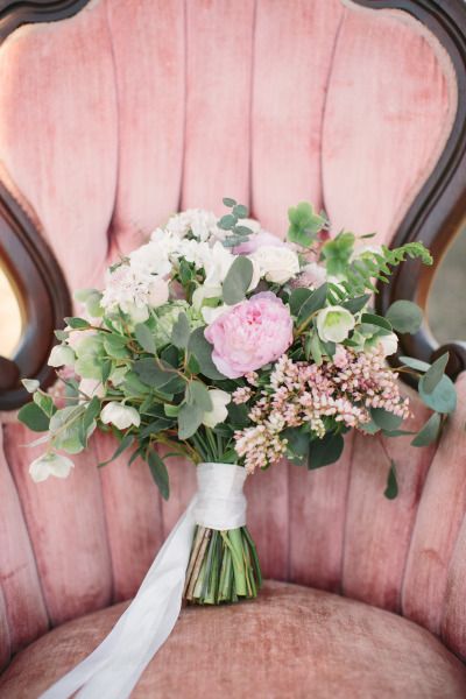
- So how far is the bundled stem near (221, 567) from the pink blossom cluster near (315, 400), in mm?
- Close to 234 mm.
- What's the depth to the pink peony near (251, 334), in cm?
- Maybe 95.9 cm.
